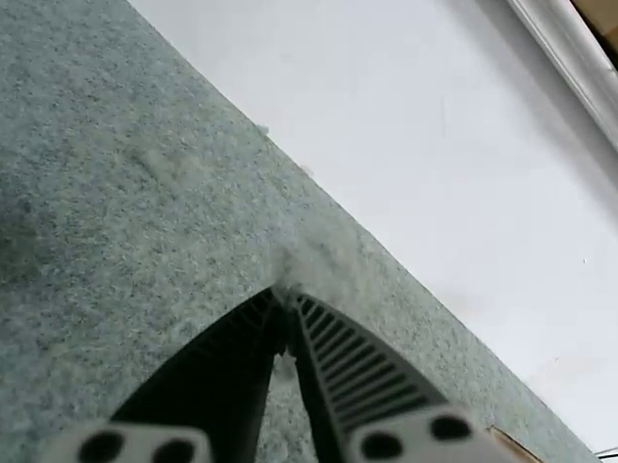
Which of the surface at (210, 259) and the surface at (530, 12) is the camera farther from? Tell me briefly. Looks like the surface at (530, 12).
Which is closer to the camera if you compare the surface at (16, 29) and the surface at (341, 138)? Tell me briefly. Closer: the surface at (16, 29)
If you stretched a string from the surface at (546, 279) straight to the surface at (16, 29), how long would it be in millimeters? Tell me briefly. Around 525 mm.
Please tell me whether the surface at (546, 279) or the surface at (121, 287) is farther from the camera. Answer in a sentence. That's the surface at (546, 279).
Tell me how far it is between the surface at (121, 287) and the surface at (210, 259). Use millimeters. Tell me briefly. Somewhere around 67 mm.
